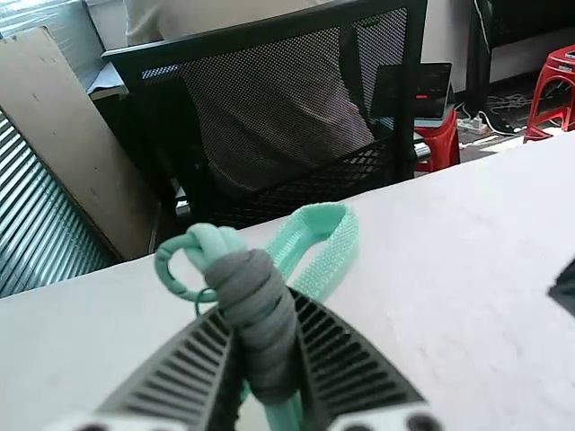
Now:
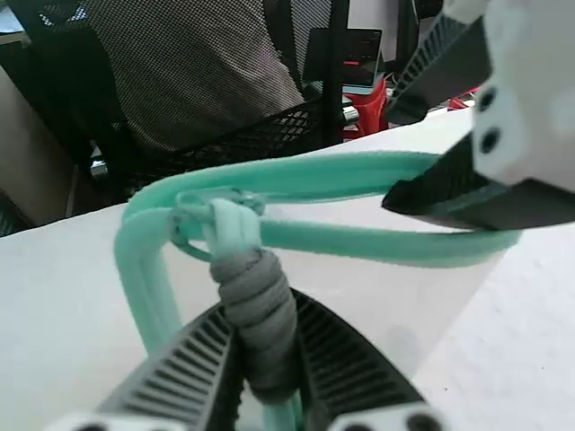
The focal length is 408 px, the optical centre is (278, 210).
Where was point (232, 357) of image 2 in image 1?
on the gripper
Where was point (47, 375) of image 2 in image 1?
hidden
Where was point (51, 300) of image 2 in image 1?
[131, 330]
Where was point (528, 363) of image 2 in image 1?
out of view
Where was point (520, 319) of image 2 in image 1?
out of view
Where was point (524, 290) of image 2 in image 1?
out of view
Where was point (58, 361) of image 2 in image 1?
hidden
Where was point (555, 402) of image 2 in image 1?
out of view
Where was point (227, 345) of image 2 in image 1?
on the gripper
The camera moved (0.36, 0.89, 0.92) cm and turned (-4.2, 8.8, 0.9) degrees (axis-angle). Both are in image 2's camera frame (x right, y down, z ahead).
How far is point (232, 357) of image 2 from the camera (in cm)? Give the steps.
Match in image 1: it moves with the camera, so can't triangulate
Depth by eye ≈ 9.8 cm
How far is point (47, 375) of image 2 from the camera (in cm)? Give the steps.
Match in image 1: hidden, so can't triangulate
Depth by eye ≈ 29.5 cm
